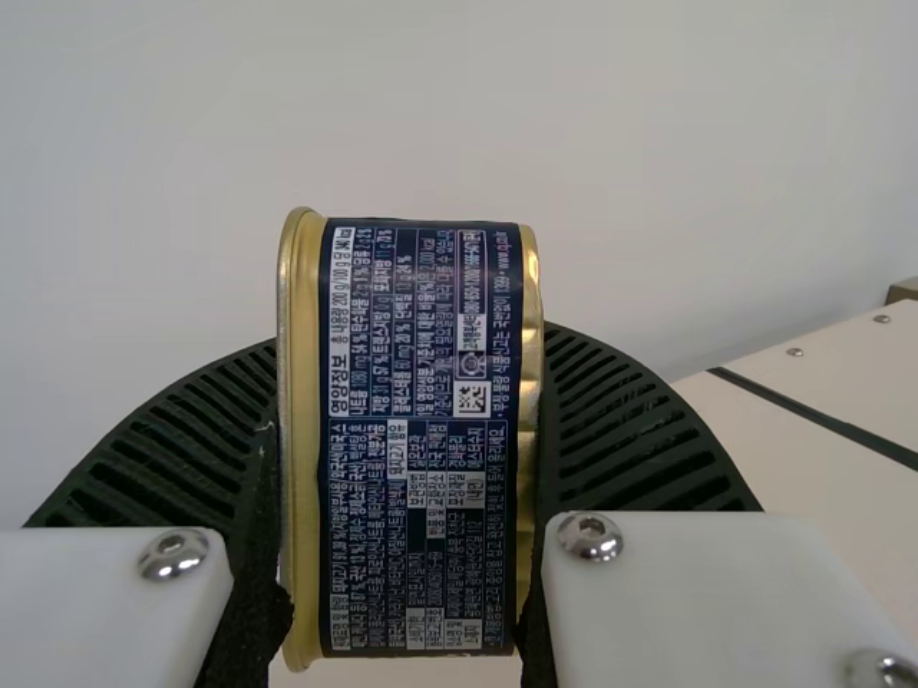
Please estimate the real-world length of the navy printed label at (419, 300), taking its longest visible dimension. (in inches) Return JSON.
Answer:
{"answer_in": 3.1}
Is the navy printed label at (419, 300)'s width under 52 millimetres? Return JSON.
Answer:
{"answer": true}
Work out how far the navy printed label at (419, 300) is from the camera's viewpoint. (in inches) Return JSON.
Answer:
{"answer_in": 3.9}
